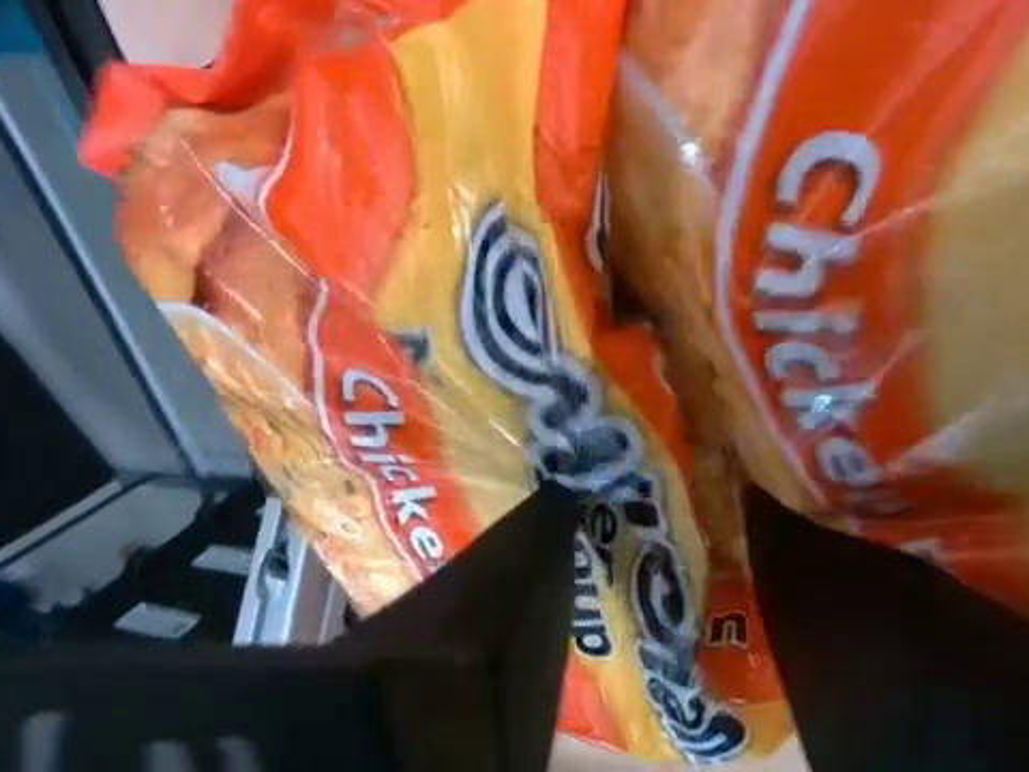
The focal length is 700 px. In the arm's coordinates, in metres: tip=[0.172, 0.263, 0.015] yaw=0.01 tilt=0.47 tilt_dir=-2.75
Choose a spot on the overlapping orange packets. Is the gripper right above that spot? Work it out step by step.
Overlapping orange packets: at (635, 464)
Spot straight below the gripper: (668, 509)
Offset right in the picture ~ 0.000 m
Offset up in the picture ~ 0.019 m
Picture right, in the arm's axes = (cos(yaw), sin(yaw)) = (cos(0.01), sin(0.01)) = (1.000, 0.010)
Picture up, in the arm's axes = (-sin(yaw), cos(yaw)) = (-0.010, 1.000)
Move = offset right * picture right + offset up * picture up = 0.000 * (1.000, 0.010) + 0.019 * (-0.010, 1.000) = (0.000, 0.019) m
New position = tip + move = (0.172, 0.263) + (0.000, 0.019) = (0.172, 0.282) m
Length of the move = sqrt(0.000**2 + 0.019**2) = 0.019 m
Lined up (within 0.02 m)? 0.019 < 0.02, so yes
